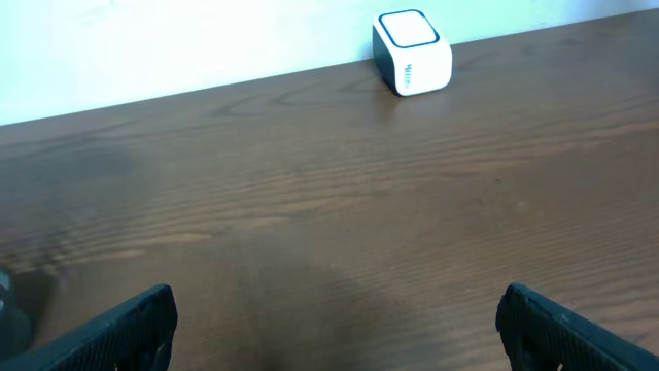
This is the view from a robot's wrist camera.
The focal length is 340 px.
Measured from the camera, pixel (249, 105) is 50.2 centimetres away.
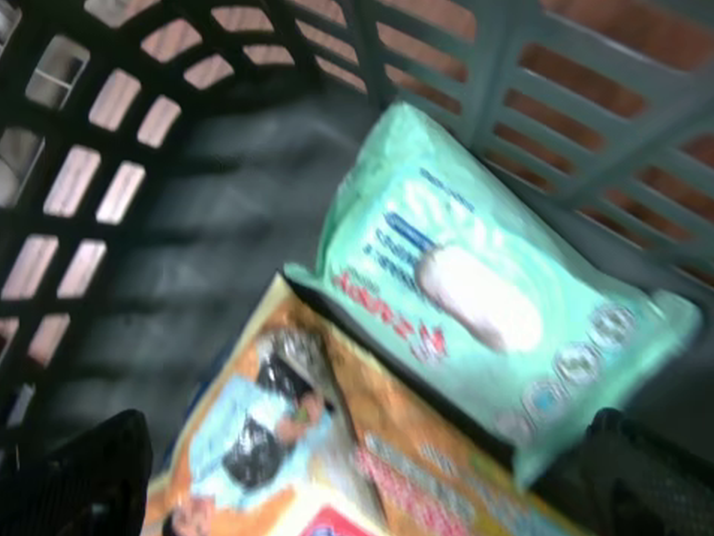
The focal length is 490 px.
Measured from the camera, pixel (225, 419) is 18.4 centimetres away.
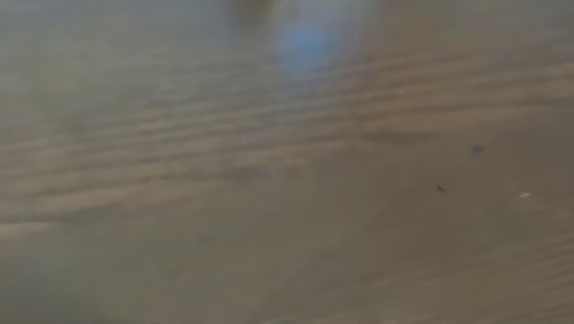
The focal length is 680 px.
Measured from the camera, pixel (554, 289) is 30.0 centimetres away.
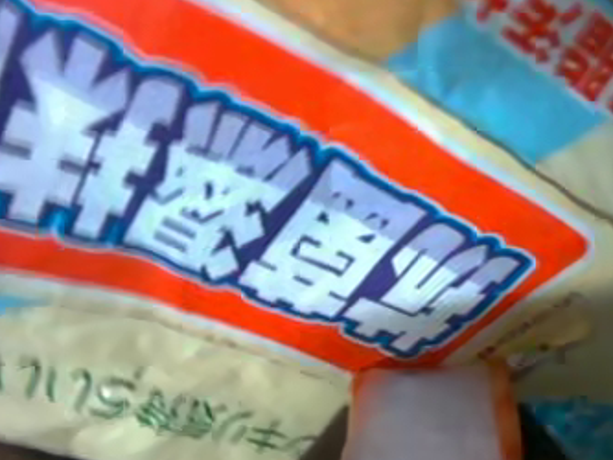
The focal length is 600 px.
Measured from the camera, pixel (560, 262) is 7.4 centimetres away.
